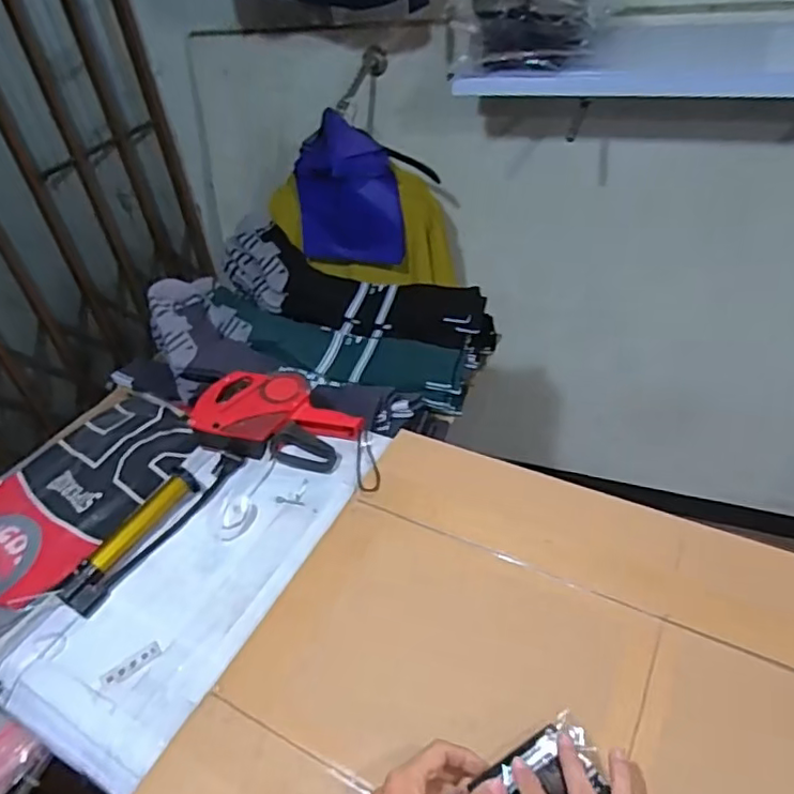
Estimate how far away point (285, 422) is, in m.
0.826
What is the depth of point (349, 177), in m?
1.395
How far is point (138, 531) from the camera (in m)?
0.720
